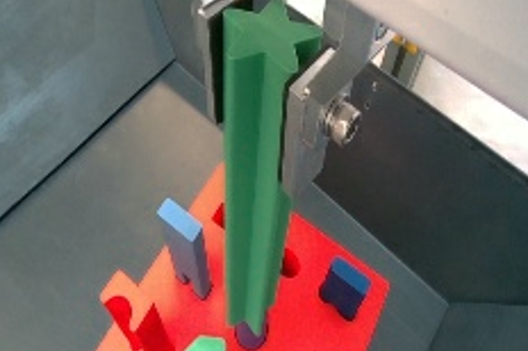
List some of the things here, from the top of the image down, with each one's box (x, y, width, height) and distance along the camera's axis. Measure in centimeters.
1. dark blue block: [157, 198, 55, 101], 30.5 cm
2. blue rectangular block: [157, 198, 46, 44], 31.0 cm
3. dark blue block: [319, 258, 52, 61], 34.7 cm
4. blue rectangular block: [330, 258, 41, 36], 34.4 cm

